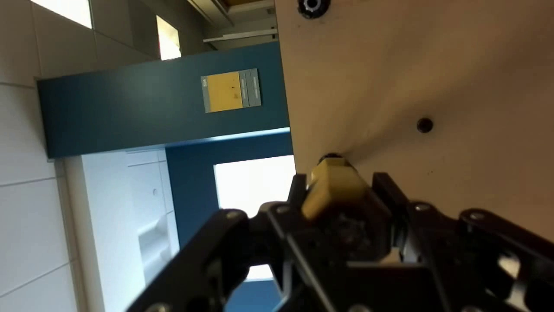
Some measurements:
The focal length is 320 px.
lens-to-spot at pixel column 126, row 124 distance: 1.82 m.
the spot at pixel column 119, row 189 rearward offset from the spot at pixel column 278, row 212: 2.11 m.
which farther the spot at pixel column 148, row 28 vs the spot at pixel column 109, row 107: The spot at pixel column 148, row 28.
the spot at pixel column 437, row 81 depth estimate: 0.27 m.
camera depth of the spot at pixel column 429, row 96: 0.27 m.
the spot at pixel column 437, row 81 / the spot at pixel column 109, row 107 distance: 1.91 m.
